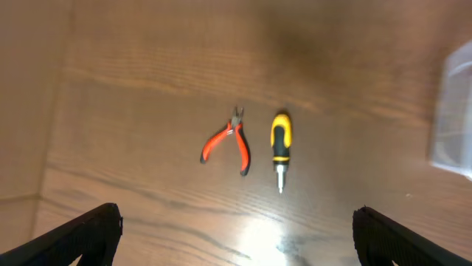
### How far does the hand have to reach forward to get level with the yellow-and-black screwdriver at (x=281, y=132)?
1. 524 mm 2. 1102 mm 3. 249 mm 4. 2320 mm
3

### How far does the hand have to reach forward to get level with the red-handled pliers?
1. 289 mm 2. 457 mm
1

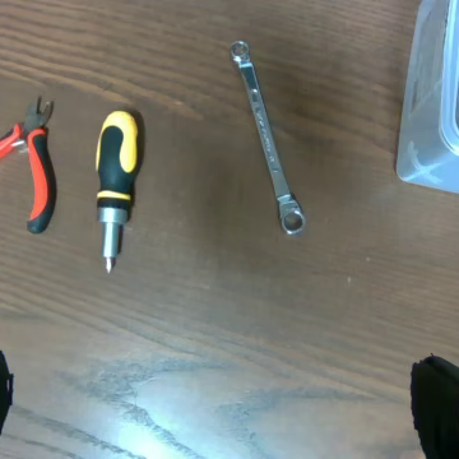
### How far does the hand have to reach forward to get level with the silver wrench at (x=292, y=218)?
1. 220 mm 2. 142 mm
1

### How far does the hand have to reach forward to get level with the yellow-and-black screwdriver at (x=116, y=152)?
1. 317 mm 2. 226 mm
2

